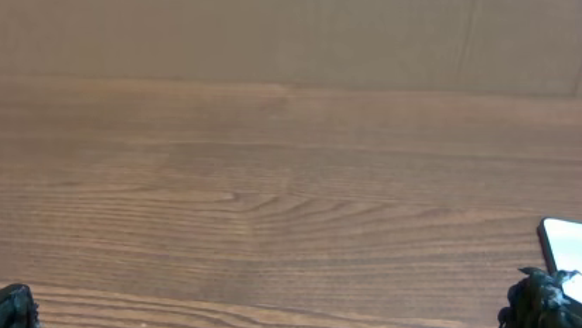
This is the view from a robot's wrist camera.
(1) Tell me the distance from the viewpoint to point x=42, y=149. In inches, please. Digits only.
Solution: 18.3
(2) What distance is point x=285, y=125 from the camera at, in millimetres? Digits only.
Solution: 520
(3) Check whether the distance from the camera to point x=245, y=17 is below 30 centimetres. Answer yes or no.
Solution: no
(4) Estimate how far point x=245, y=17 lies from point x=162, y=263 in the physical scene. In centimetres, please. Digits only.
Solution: 36.1
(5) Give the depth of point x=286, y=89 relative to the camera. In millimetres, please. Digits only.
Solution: 610
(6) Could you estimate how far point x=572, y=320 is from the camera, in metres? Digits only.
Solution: 0.082
